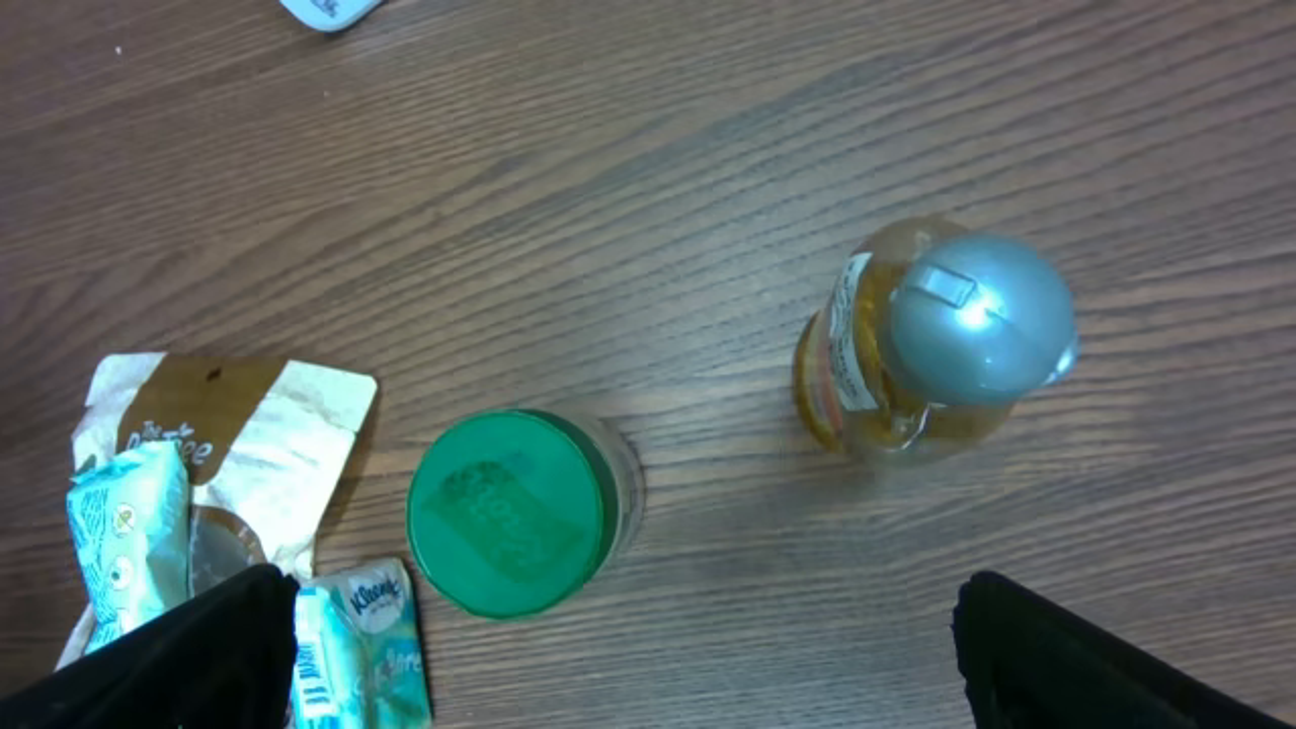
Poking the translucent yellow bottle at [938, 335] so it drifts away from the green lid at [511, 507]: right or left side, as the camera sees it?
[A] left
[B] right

A

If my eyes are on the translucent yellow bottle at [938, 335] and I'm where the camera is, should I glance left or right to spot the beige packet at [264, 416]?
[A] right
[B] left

B

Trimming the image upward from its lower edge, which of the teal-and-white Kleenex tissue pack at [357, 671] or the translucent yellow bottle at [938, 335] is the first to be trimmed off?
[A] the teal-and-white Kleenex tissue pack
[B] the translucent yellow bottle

A

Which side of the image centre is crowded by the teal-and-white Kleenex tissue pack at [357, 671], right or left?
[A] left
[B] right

A

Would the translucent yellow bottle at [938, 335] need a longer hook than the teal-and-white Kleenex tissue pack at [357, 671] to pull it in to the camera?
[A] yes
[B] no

B

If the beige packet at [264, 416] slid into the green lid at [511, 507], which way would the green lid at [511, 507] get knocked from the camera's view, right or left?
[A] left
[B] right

B

